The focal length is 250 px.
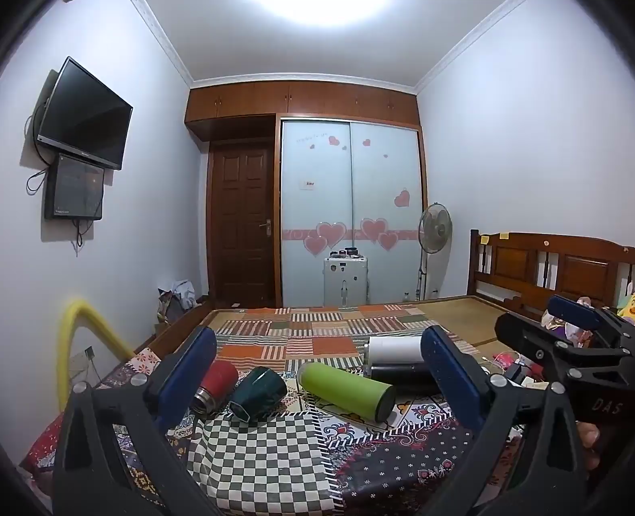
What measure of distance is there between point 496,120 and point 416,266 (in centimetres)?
167.9

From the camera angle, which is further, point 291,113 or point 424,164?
point 424,164

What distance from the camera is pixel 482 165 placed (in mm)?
1487

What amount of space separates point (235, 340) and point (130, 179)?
52.74 inches

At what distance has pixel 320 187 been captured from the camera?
2.343 m

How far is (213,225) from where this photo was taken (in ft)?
9.376

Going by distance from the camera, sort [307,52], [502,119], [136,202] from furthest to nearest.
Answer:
[307,52], [136,202], [502,119]

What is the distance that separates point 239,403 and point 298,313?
117.4 cm

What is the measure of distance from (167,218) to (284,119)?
149.8 cm

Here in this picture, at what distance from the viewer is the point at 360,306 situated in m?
1.595

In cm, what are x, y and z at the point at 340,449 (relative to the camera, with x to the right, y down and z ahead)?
(3.1, 26.7, 26.7)

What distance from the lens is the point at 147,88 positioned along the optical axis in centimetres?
122.9

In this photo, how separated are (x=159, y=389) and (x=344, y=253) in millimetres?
2127

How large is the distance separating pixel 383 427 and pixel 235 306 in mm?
2850

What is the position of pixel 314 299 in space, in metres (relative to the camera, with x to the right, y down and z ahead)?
(-0.032, 0.409, 2.429)

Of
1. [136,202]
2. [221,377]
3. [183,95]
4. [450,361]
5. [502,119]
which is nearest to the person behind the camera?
[450,361]

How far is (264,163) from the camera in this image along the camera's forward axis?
9.293ft

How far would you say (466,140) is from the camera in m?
1.623

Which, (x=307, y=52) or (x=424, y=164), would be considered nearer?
(x=307, y=52)

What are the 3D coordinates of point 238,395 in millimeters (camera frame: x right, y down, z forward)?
(-122, 212, 327)

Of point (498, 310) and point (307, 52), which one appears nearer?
point (498, 310)

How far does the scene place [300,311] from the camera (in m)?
1.500

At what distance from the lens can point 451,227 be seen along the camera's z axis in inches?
78.42
